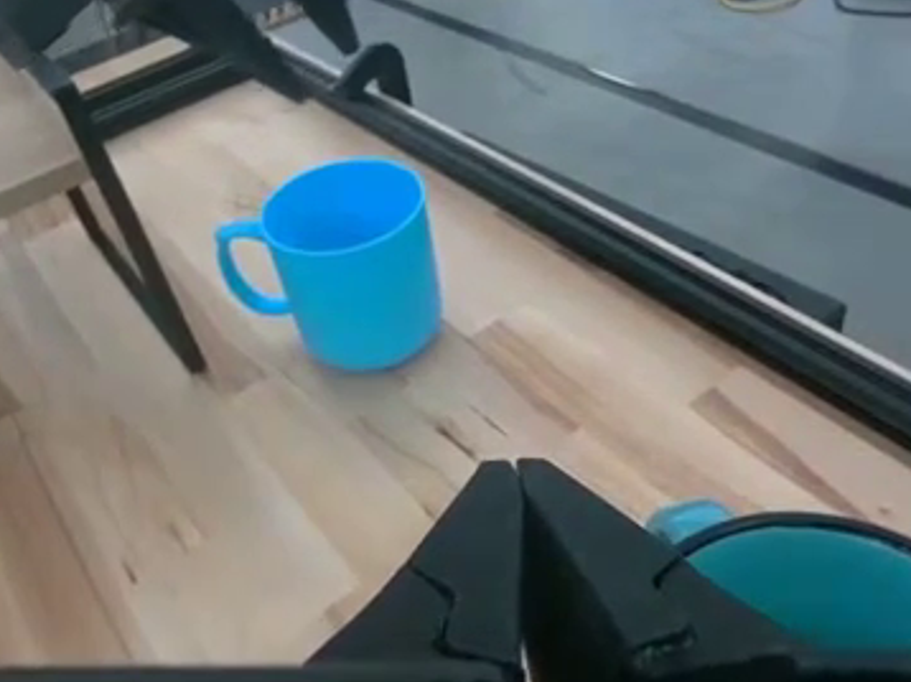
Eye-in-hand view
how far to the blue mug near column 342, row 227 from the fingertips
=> The gap is 368 millimeters.
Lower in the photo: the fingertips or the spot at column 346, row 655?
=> In the photo, the spot at column 346, row 655 appears lower than the fingertips.
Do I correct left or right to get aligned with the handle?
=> I'm going with left.
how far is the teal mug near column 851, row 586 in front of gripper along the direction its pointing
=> Approx. 105 millimeters.
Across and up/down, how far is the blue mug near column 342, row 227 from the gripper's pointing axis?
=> It's 59 millimeters to the left and 45 millimeters down.
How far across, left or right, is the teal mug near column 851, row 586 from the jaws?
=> Close to 114 millimeters to the right.
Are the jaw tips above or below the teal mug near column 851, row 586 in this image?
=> The jaw tips appear above the teal mug near column 851, row 586 in the image.
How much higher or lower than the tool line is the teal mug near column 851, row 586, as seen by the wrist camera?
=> Shift 95 millimeters down to line up.
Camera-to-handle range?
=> 479 millimeters.
